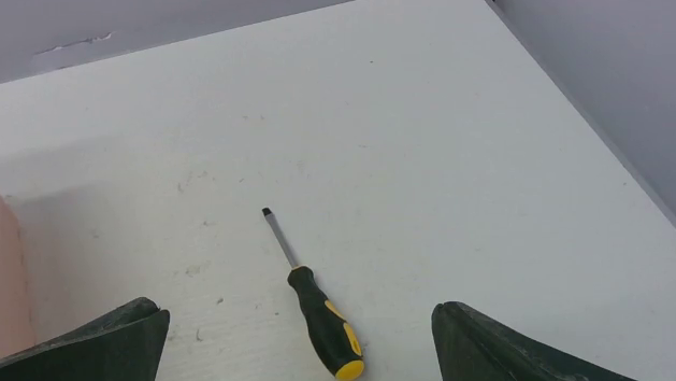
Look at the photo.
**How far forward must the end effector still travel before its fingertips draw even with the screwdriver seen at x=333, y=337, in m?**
I'd say 0.057 m.

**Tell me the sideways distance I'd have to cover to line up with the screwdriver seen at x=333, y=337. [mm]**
It's 19 mm right.

